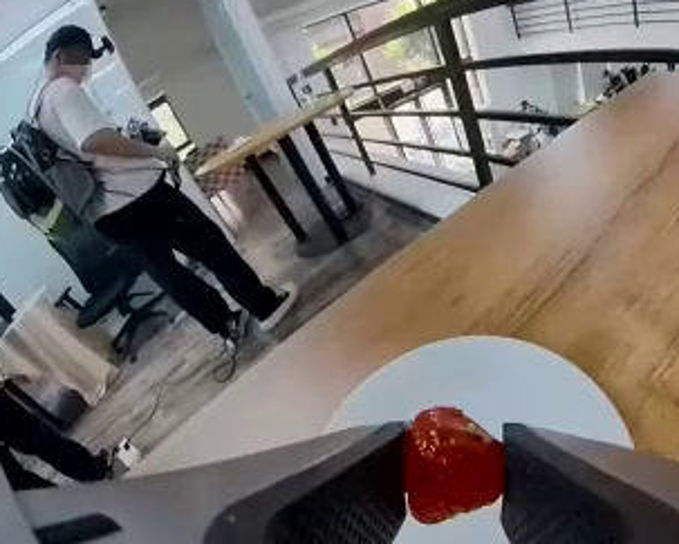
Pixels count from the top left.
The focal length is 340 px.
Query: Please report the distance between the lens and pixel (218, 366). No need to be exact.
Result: ~174cm.
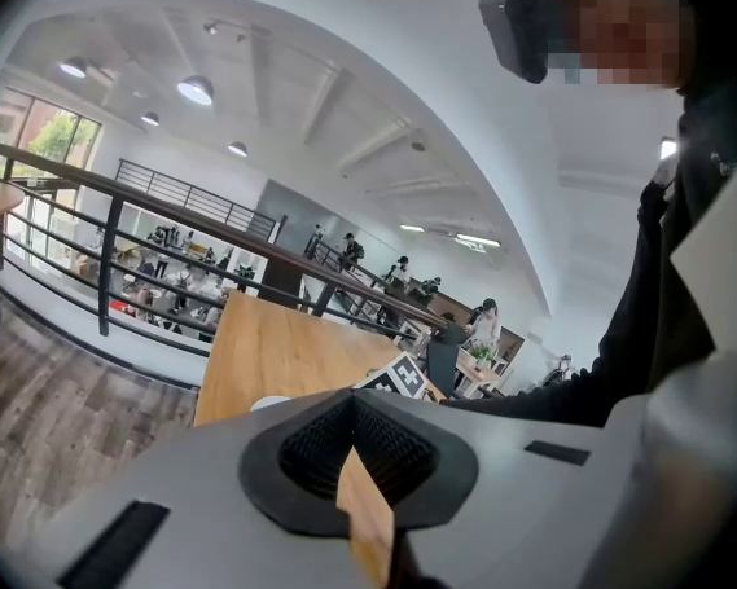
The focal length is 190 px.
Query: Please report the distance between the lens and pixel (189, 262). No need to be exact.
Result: ~74cm.
